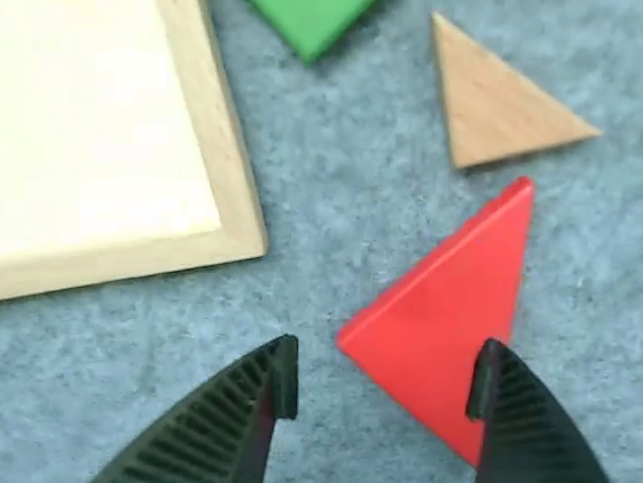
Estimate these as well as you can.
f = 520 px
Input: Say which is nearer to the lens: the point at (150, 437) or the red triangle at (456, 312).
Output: point at (150, 437)
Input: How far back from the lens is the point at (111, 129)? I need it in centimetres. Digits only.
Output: 13.3
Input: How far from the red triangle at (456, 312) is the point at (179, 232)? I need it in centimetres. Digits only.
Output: 7.9
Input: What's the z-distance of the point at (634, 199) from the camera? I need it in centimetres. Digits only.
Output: 13.8
